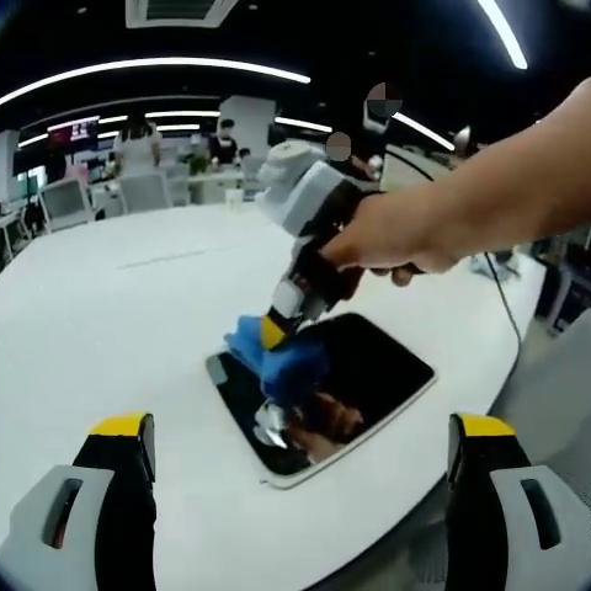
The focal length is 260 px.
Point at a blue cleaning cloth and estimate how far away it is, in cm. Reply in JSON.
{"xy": [289, 369], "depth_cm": 24.0}
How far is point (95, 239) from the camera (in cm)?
64.2
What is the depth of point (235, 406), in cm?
22.5
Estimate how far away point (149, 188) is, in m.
1.695
